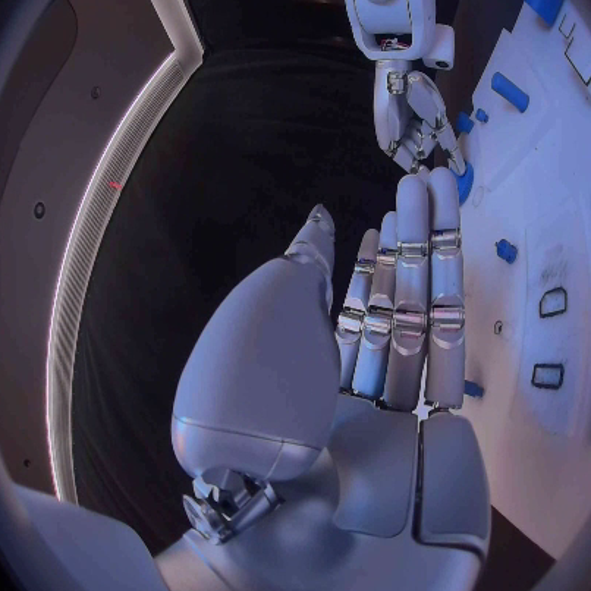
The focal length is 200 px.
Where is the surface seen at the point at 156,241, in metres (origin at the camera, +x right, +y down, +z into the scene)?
(-0.662, -0.192, 0.810)

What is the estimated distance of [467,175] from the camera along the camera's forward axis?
19.4 centimetres

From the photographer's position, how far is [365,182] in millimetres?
696

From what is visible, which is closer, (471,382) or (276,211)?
(471,382)

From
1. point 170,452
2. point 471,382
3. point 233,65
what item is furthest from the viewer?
point 233,65

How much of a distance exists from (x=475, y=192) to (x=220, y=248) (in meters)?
0.78

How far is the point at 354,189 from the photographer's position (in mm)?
701

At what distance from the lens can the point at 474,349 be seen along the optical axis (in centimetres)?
14.1

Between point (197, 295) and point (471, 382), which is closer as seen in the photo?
point (471, 382)

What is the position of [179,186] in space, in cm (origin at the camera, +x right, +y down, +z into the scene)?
(-56.9, -40.7, 82.7)

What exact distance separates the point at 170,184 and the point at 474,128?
1.14 m

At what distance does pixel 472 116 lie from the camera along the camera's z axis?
0.18 m

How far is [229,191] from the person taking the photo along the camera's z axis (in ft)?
2.56

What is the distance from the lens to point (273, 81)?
83.0 cm

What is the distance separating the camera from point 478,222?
0.545 ft

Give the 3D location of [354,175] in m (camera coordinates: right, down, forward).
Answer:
(0.226, -0.377, 0.707)

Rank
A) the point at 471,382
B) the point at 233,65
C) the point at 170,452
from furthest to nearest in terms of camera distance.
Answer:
the point at 233,65 → the point at 170,452 → the point at 471,382

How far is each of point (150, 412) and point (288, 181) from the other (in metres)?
1.01

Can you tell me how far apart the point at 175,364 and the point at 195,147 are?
0.83 meters

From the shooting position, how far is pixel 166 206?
82.6 cm

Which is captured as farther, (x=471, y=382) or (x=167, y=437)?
(x=167, y=437)

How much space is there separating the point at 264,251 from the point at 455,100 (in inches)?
26.70

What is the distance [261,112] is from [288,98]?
141 mm
